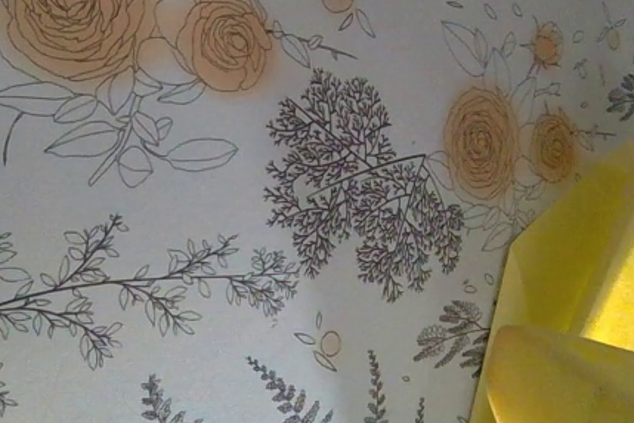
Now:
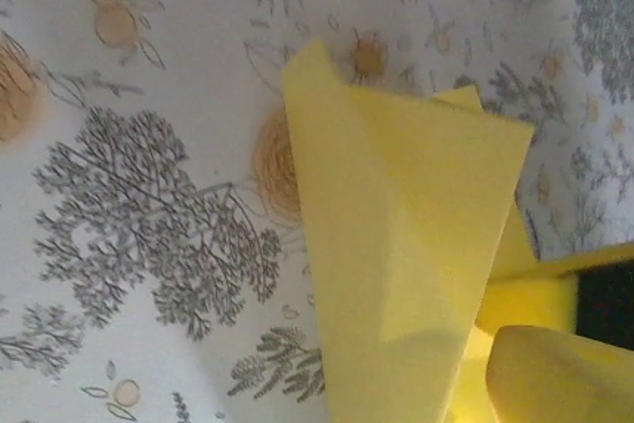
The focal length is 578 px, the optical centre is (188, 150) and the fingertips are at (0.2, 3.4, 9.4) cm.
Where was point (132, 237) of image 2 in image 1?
[342, 194]
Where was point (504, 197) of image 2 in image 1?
out of view
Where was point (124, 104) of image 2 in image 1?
[341, 67]
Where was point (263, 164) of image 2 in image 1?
[452, 140]
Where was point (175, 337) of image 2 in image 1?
[372, 296]
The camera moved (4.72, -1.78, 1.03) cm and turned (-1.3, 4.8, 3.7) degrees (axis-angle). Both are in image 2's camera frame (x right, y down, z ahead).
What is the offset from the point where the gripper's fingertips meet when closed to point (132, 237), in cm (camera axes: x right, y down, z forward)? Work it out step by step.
In image 1: (342, 194)
Lens distortion: small
Without the rotation = (342, 194) rotated by (1.3, -4.8, -3.7) degrees = (293, 172)
Shift in x = 293 - 132 = 161 px
Pixels from centre = 293 - 188 = 105 px
Depth = (focal length * move right - pixels from centre * move ahead) / shift = (578 * 4.72 - 105 * 1.03) / 161 = (2728.16 - 108.15) / 161 = 2620.01 / 161 = 16.3 cm
Right of the camera = (x - centre x) * depth / focal length = (132 - 188) * 16.3 / 578 = -1.6 cm
Down from the camera = (y - centre y) * depth / focal length = (237 - 150) * 16.3 / 578 = 2.5 cm
Offset = (right, down, depth) - fingertips = (-1.6, 2.5, 16.3) - (0.2, 3.4, 9.4) = (-1.8, -0.9, 6.9) cm
If I closed now, would that point be between the fingertips? no
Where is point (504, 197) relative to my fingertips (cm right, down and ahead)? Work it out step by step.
In image 1: out of view, so can't triangulate
Depth: about 16.8 cm
Right of the camera = (x - centre x) * depth / focal length = (504 - 188) * 16.8 / 578 = 9.2 cm
Down from the camera = (y - centre y) * depth / focal length = (197 - 150) * 16.8 / 578 = 1.4 cm
Offset = (right, down, depth) - fingertips = (9.2, 1.4, 16.8) - (0.2, 3.4, 9.4) = (9.0, -2.0, 7.4) cm
If I closed now, would that point be between the fingertips? no
